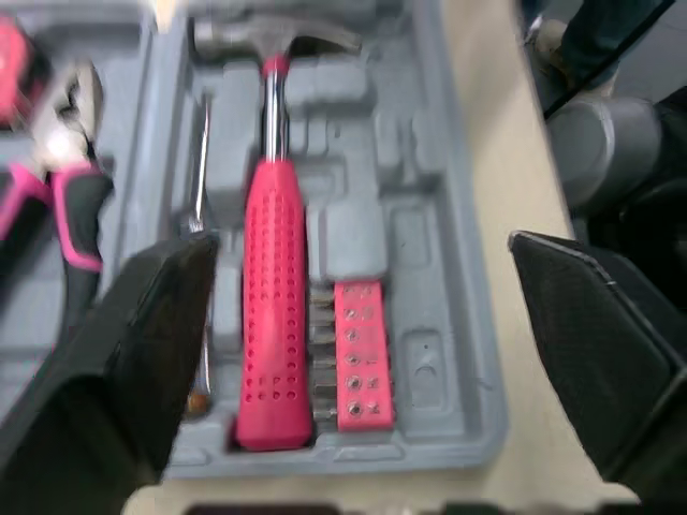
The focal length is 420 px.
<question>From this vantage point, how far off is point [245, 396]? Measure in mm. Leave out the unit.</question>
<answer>132</answer>
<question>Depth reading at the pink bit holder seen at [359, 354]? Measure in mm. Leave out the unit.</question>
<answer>136</answer>
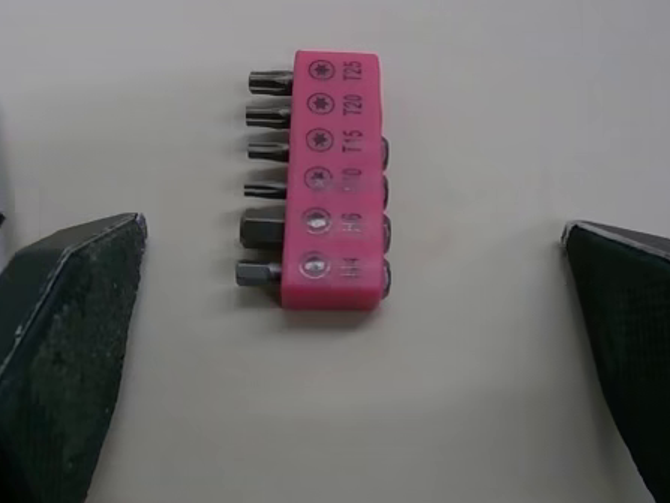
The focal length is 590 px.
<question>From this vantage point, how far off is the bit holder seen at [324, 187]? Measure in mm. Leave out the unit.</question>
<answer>100</answer>
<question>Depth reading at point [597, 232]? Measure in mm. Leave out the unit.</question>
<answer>95</answer>
